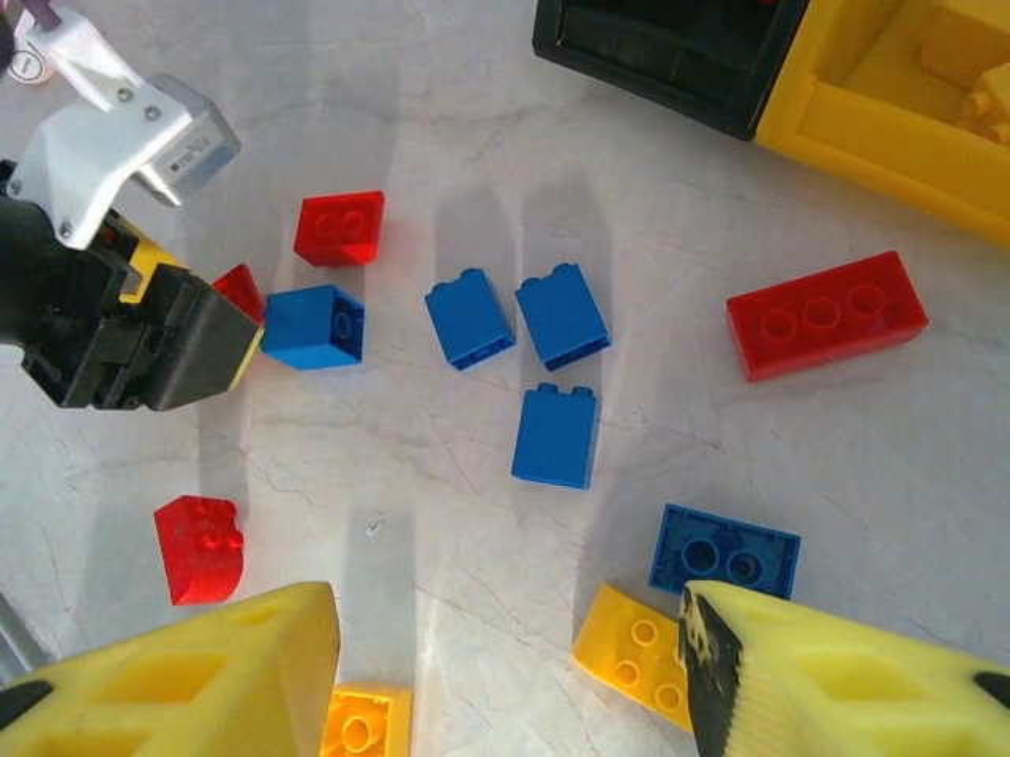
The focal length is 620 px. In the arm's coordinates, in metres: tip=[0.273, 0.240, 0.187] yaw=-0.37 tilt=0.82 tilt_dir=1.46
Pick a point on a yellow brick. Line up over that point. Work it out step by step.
Yellow brick: pixel (625, 645)
Where the gripper would land: (618, 597)
Offset right in the image ≈ 0.001 m
Offset up in the image ≈ -0.018 m
Image right, in the arm's axes = (cos(yaw), sin(yaw)) = (cos(-0.37), sin(-0.37)) = (0.932, -0.362)
Image up, in the arm's axes = (-sin(yaw), cos(yaw)) = (0.362, 0.932)
Move = offset right × image right + offset up × image up = 0.001 × (0.932, -0.362) + (-0.018) × (0.362, 0.932) = (-0.006, -0.017) m
New position = tip + move = (0.273, 0.240) + (-0.006, -0.017) = (0.267, 0.223) m
Distance to move = √((-0.006)² + (-0.017)²) = 0.018 m
Lined up already (within 0.02 m)? 0.018 < 0.02, so yes
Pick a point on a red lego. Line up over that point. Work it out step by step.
Red lego: pixel (854, 308)
Where the gripper would land: (618, 597)
Offset right in the image ≈ 0.098 m
Offset up in the image ≈ 0.102 m
Image right, in the arm's axes = (cos(yaw), sin(yaw)) = (cos(-0.37), sin(-0.37)) = (0.932, -0.362)
Image up, in the arm's axes = (-sin(yaw), cos(yaw)) = (0.362, 0.932)
Move = offset right × image right + offset up × image up = 0.098 × (0.932, -0.362) + 0.102 × (0.362, 0.932) = (0.128, 0.060) m
New position = tip + move = (0.273, 0.240) + (0.128, 0.060) = (0.401, 0.300) m
Distance to move = √(0.128² + 0.060²) = 0.141 m
Lined up already (within 0.02 m)? 0.141 ≥ 0.02, so no
